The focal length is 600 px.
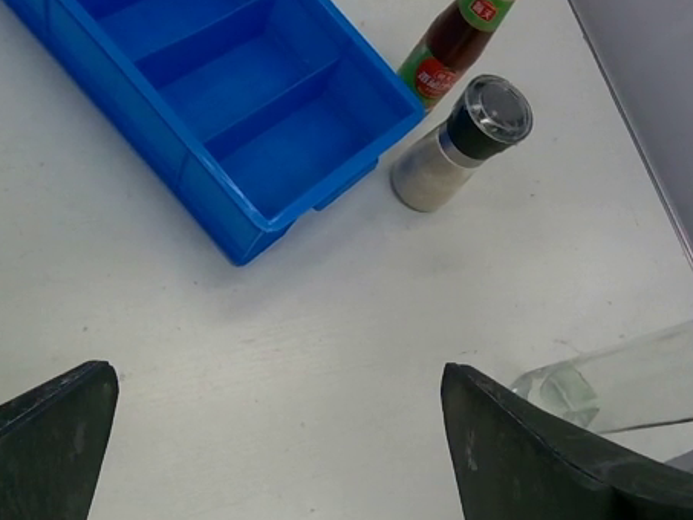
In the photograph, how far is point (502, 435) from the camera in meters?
0.105

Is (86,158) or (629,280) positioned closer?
(86,158)

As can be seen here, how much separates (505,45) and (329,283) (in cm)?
40.2

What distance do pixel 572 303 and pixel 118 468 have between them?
0.466 metres

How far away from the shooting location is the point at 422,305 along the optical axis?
55.8cm

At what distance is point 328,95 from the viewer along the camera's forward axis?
0.584 metres

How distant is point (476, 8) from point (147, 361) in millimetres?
389

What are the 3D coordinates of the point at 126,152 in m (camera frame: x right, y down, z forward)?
(-0.184, -0.090, 0.495)

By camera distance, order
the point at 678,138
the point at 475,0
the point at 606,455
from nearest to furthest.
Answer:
the point at 606,455, the point at 475,0, the point at 678,138

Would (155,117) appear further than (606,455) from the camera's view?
Yes

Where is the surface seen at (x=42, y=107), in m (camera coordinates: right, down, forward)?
(-0.248, -0.124, 0.479)

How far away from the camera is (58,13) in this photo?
452 mm

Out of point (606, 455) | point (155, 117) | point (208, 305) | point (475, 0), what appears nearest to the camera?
point (606, 455)

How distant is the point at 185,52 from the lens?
50.7cm

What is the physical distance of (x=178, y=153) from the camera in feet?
1.473

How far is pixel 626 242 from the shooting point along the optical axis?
2.296 feet

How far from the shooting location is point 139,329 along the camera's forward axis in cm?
44.5

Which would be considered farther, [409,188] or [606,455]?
[409,188]

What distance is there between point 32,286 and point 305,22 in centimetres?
32.6

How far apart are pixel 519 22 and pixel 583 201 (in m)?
0.241

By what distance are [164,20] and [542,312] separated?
455 mm

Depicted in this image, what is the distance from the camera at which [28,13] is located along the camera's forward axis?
19.08 inches

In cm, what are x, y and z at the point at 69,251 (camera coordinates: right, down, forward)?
(-21.2, -0.7, 44.5)
